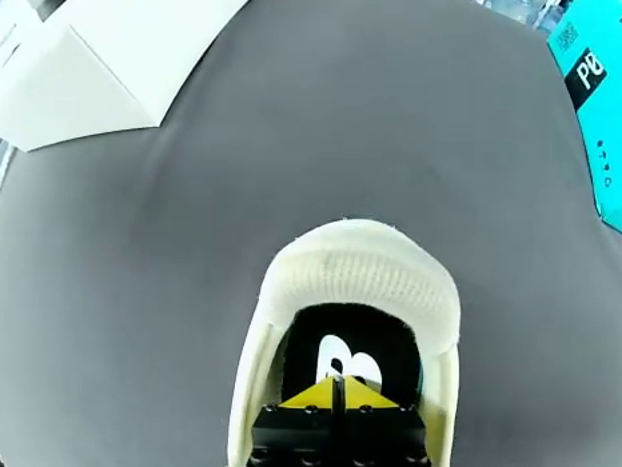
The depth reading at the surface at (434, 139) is 7 inches.
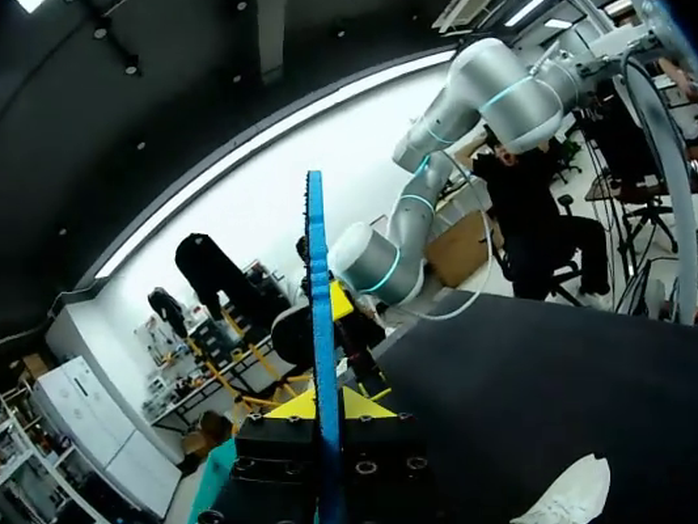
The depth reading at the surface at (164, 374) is 107 inches.
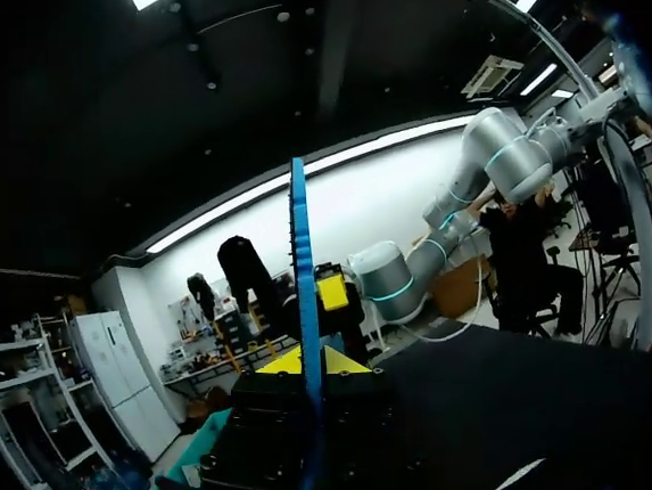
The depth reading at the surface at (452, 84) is 125 inches.
